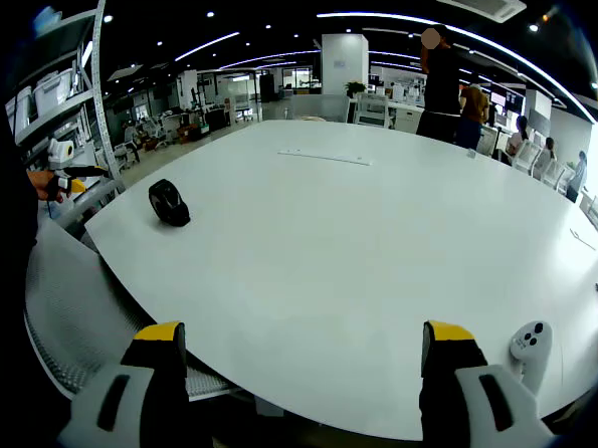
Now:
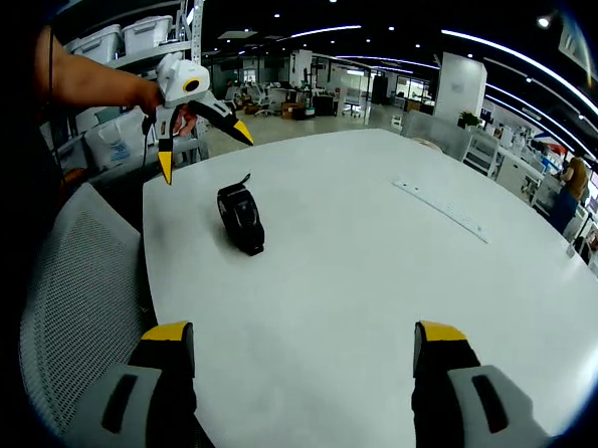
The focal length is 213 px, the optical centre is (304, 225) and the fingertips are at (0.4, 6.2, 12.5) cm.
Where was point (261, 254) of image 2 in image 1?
[191, 223]
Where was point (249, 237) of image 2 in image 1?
[179, 213]
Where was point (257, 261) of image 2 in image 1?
[189, 229]
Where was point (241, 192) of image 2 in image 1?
[164, 182]
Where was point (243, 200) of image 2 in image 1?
[167, 186]
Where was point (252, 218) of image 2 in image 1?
[176, 199]
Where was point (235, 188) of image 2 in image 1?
[159, 182]
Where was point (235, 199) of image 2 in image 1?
[162, 187]
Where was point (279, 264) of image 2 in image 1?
[209, 229]
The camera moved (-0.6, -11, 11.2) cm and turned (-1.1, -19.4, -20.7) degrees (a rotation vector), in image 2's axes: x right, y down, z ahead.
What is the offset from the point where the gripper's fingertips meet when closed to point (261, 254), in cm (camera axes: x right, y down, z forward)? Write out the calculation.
Same point in image 1: (191, 223)
Lens distortion: too large to triangulate
Depth ≈ 31.7 cm
Right of the camera = (x − centre x) × depth / focal length = (261 − 304) × 31.7 / 213 = -6.4 cm
Down from the camera = (y − centre y) × depth / focal length = (254 − 225) × 31.7 / 213 = 4.3 cm
Offset = (right, down, depth) − fingertips = (-6.4, 4.3, 31.7) − (0.4, 6.2, 12.5) = (-6.8, -1.9, 19.2) cm
If I closed now, would that point be between the fingertips? no
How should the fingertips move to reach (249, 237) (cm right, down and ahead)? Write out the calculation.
Same point in image 1: (179, 213)
Lens distortion: too large to triangulate
Depth ≈ 30.1 cm
Right of the camera ≈ -8.0 cm
Down from the camera ≈ 1.7 cm
Offset = (right, down, depth) − fingertips = (-8.0, 1.7, 30.1) − (0.4, 6.2, 12.5) = (-8.4, -4.5, 17.6) cm
If I closed now, would that point be between the fingertips? no
